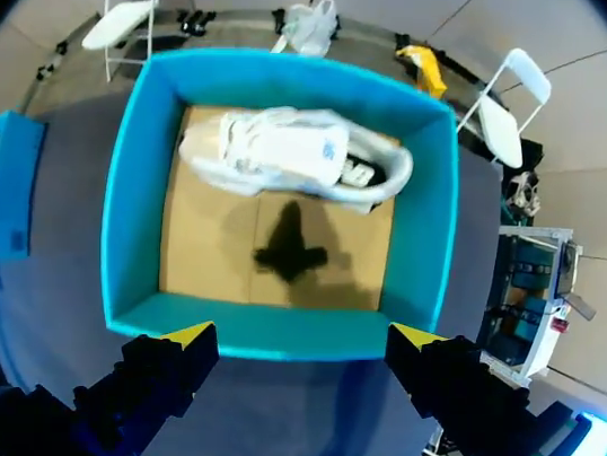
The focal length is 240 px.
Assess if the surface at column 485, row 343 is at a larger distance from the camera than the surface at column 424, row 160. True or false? true
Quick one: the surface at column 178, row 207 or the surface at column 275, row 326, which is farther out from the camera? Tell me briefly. Probably the surface at column 178, row 207.
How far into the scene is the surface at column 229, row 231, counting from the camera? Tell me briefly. Somewhere near 32.6 cm.
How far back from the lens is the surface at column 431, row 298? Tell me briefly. That's 24.5 cm.
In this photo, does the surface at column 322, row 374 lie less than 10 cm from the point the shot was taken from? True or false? false
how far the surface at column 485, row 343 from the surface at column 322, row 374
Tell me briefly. My estimate is 127.0 cm.
